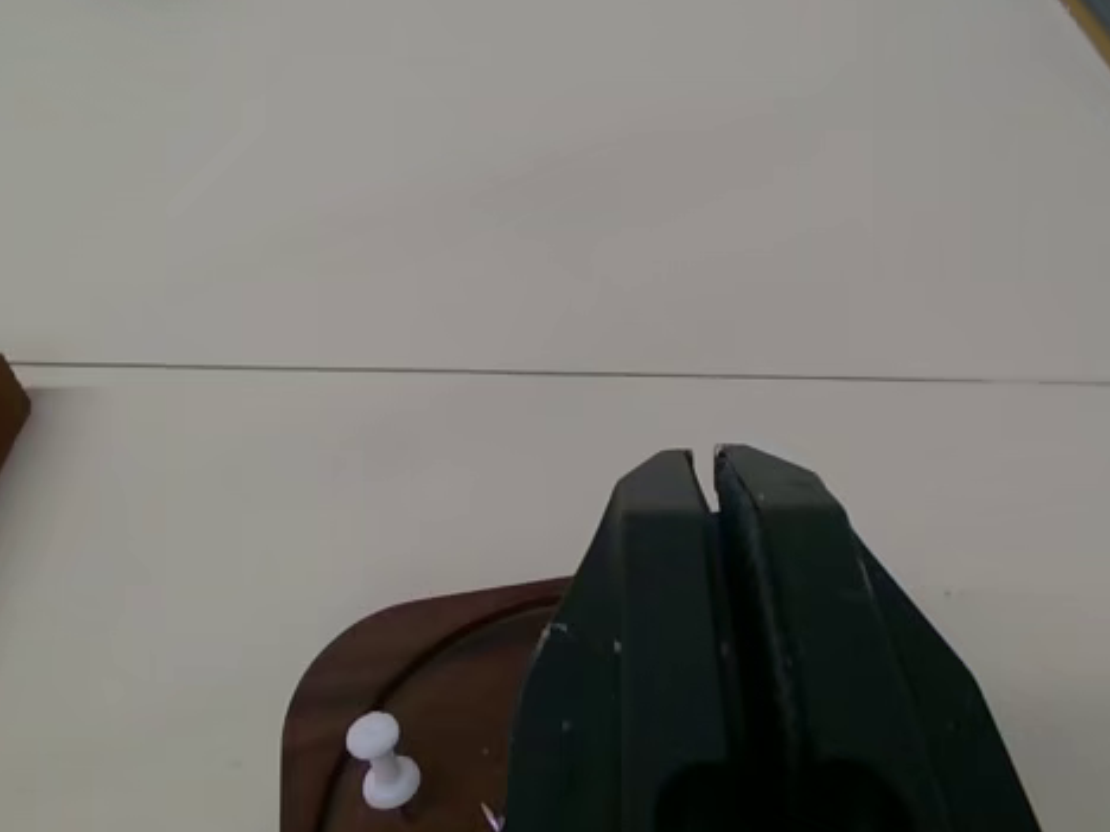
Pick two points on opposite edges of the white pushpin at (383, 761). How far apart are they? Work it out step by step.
Actual span ≈ 1.4 cm
Edges: (368, 714), (398, 806)
Span in the image = √((398 − 368)² + (806 − 714)²) = 97 px
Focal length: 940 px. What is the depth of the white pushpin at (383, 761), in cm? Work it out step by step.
Depth = focal length × actual span / span in the image = 940 × 1.4 / 97 = 13.6 cm
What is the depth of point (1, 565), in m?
0.171
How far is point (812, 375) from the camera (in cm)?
22.6
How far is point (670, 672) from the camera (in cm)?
6.1
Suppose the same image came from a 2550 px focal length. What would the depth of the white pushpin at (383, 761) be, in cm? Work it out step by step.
Depth = focal length × actual span / span in the image = 2550 × 1.4 / 97 = 36.8 cm
